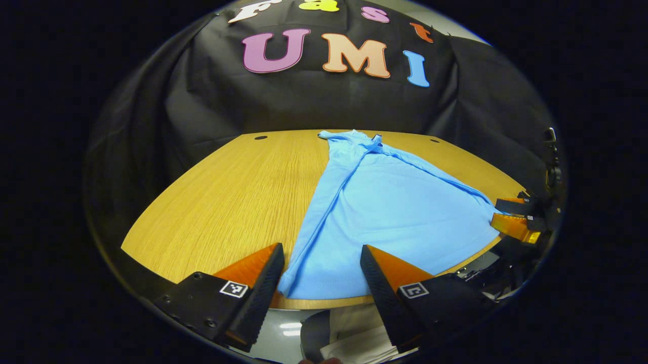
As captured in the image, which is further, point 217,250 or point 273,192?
point 273,192

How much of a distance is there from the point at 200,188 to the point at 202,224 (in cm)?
12.8

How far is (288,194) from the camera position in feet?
0.806

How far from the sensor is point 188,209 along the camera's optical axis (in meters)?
0.202

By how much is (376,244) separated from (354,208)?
69 mm

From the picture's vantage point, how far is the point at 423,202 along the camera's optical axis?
21.4 centimetres

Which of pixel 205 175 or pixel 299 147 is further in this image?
pixel 299 147

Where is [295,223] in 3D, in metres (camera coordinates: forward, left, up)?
(0.191, 0.034, -0.053)

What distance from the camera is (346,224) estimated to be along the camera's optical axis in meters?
0.185

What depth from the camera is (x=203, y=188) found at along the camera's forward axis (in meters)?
0.260

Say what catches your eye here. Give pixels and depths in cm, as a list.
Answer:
- light blue shirt [385, 212]: 20.2 cm
- wooden table [238, 192]: 24.8 cm

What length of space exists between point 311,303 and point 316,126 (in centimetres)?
74.1

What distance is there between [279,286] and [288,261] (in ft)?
0.118

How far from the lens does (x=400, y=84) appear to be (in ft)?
1.914

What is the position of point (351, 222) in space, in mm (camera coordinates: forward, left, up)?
(189, -33, -50)

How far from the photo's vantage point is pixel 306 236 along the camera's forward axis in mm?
169

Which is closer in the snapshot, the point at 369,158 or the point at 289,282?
the point at 289,282

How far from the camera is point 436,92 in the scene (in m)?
0.594
